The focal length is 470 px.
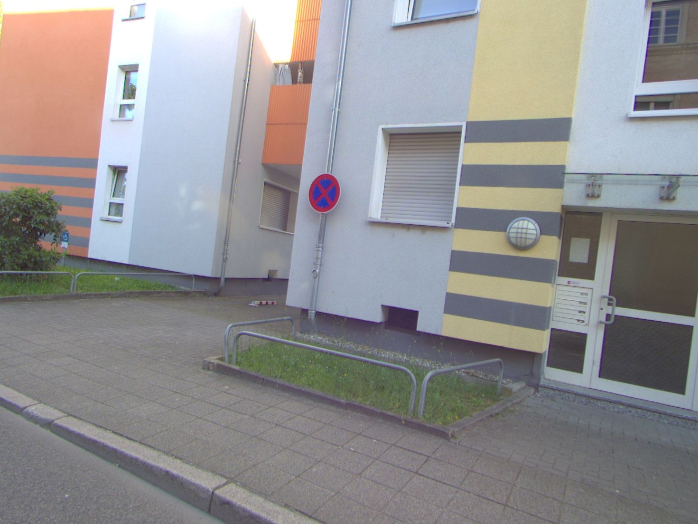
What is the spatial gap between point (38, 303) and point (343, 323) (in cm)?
579

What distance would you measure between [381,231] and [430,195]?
0.86 metres

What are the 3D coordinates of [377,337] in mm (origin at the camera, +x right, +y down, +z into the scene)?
(421, 1082, 7002)

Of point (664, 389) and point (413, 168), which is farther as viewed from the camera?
point (413, 168)

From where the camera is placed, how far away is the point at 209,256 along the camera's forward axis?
1176 cm

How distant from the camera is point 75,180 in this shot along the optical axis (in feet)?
45.2

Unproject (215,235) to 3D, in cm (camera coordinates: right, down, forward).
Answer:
(-338, -63, 1172)

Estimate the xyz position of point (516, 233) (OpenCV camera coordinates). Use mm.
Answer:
(2073, -343, 5931)

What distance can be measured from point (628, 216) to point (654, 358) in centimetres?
164

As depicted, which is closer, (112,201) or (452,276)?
(452,276)

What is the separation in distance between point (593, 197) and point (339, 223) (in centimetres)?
338

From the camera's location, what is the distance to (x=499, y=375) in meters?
6.13

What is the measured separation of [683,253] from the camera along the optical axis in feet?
23.1

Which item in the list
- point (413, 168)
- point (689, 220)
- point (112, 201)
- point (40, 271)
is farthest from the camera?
point (112, 201)

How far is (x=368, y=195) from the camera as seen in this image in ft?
22.9

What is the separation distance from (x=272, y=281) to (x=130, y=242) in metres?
4.30

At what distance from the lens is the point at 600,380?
232 inches

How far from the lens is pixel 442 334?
637cm

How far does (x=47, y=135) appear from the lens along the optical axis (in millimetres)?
14343

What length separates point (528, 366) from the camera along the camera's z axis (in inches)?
236

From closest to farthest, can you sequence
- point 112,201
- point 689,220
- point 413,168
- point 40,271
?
point 689,220 → point 413,168 → point 40,271 → point 112,201

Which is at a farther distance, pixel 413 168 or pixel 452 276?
pixel 413 168

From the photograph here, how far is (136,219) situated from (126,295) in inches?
140
